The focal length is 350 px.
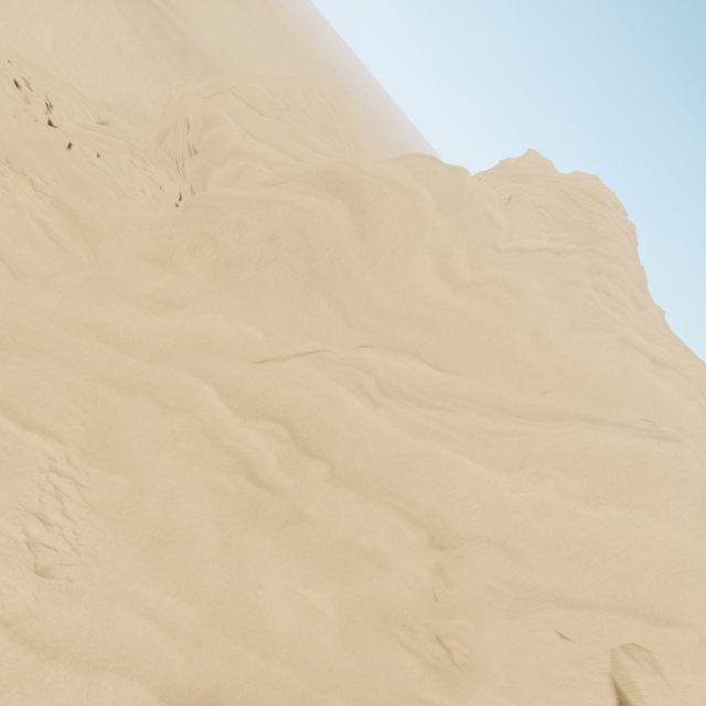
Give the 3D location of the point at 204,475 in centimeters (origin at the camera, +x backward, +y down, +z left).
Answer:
(-629, 219, 264)

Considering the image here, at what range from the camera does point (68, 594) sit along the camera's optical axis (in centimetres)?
509

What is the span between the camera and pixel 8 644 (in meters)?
4.55

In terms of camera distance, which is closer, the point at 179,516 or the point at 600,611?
the point at 179,516

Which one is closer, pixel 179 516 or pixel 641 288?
pixel 179 516

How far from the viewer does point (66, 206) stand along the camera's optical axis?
12.0 meters

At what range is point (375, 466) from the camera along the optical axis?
7250 mm

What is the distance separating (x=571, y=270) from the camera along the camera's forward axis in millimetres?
8148

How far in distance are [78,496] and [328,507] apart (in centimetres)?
417

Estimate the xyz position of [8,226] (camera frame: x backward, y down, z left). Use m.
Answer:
(-10.96, -3.92, 10.70)

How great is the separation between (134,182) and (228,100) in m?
4.86

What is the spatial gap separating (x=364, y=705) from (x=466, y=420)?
5.78 meters

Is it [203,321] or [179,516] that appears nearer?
[179,516]

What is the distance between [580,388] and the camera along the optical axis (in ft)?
27.5

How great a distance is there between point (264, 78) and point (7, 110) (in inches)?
366

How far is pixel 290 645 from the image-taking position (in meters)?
6.25

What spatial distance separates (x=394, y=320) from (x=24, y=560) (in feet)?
24.5

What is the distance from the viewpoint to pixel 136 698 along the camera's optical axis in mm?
5020

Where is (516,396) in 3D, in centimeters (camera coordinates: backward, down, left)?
(-827, 102, -384)

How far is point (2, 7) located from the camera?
30.2 metres

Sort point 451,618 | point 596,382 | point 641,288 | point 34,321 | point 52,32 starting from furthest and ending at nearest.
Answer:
point 52,32
point 641,288
point 596,382
point 451,618
point 34,321

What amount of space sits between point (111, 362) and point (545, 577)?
31.0 feet

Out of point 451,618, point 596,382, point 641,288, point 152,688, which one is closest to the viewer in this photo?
point 152,688
